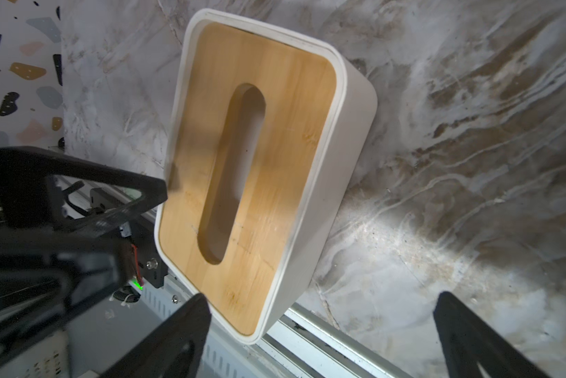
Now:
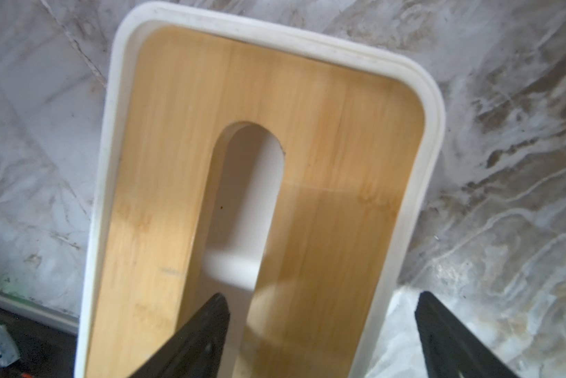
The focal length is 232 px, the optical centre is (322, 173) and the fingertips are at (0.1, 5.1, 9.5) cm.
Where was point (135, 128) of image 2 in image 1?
[193, 84]
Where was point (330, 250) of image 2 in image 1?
[284, 168]
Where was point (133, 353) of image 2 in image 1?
[182, 219]
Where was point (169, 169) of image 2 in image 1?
[207, 110]
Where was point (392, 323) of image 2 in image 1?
[350, 253]
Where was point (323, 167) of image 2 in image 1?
[285, 114]
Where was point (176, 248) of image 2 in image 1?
[207, 161]
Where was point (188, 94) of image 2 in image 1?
[219, 64]
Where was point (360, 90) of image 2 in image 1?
[309, 65]
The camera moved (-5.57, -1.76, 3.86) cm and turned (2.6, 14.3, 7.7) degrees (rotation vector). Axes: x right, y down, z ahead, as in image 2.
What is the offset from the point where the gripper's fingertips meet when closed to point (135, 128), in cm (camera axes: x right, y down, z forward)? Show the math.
Same point in image 1: (193, 84)
Lens distortion: small
Corrected for the turn = (193, 84) rotated by (-2.6, -14.3, -7.7) degrees = (93, 105)
Parallax in x = 93 - 135 = -42 px
Pixels from centre = 93 - 322 = -229 px
Depth = (focal length * move right - pixels from centre * move ahead) / parallax = (232 * (-5.57) - (-229) * 3.86) / (-42) = (-1292.24 - (-883.94)) / (-42) = -408.3 / (-42) = 9.7 cm
Right of the camera: about -7.8 cm
Down from the camera: about -1.7 cm
Offset = (right, down, depth) - fingertips = (-7.8, -1.7, 9.7) - (0.1, 5.1, 9.5) = (-7.9, -6.8, 0.2) cm
Is that point where the fingertips would close? no
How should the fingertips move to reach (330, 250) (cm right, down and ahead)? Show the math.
Same point in image 1: (284, 168)
Lens distortion: small
Corrected for the turn = (284, 168) rotated by (-2.6, -14.3, -7.7) degrees = (221, 188)
Parallax in x = 221 - 330 = -109 px
Pixels from centre = 221 - 322 = -101 px
Depth = (focal length * move right - pixels from centre * move ahead) / parallax = (232 * (-5.57) - (-101) * 3.86) / (-109) = (-1292.24 - (-389.86)) / (-109) = -902.38 / (-109) = 8.3 cm
Right of the camera = (x - centre x) * depth / focal length = (330 - 322) * 8.3 / 232 = 0.3 cm
Down from the camera = (y - centre y) * depth / focal length = (250 - 173) * 8.3 / 232 = 2.8 cm
Offset = (right, down, depth) - fingertips = (0.3, 2.8, 8.3) - (0.1, 5.1, 9.5) = (0.2, -2.3, -1.2) cm
Is that point where the fingertips would close? no
